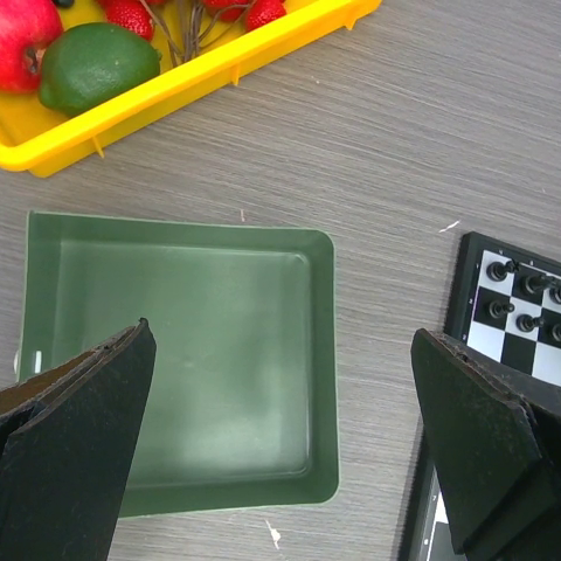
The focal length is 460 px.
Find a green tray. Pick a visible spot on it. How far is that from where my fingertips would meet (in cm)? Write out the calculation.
Where the fingertips would meet: at (285, 339), depth ≈ 14.9 cm
Green tray: at (184, 362), depth ≈ 33.9 cm
Ahead = object depth − fingertip depth = 33.9 − 14.9 = 19.0 cm
Right of the fingertips ≈ -7.9 cm
Down from the fingertips ≈ 4.1 cm
Total distance = √(ahead² + right² + down²) = √(19.0² + (-7.9)² + 4.1²) = 21.0 cm
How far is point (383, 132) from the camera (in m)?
0.412
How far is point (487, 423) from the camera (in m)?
0.096
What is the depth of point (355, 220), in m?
0.392
